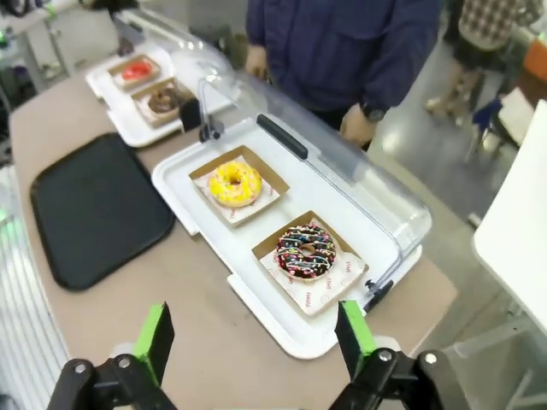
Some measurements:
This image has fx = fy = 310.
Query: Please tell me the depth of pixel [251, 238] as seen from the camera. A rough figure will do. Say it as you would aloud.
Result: Five hundred twenty millimetres.
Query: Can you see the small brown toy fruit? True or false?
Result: False.
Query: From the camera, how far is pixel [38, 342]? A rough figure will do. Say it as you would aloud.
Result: Four hundred ninety millimetres.
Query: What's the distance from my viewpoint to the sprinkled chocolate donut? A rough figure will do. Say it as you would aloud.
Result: Four hundred ninety-three millimetres.
